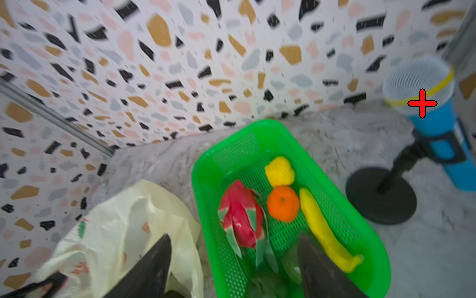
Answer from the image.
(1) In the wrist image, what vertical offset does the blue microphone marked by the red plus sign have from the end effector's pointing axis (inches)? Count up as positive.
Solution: +1.9
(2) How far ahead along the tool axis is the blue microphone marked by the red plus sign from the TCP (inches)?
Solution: 4.2
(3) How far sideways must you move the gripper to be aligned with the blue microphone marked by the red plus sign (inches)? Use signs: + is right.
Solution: +7.6
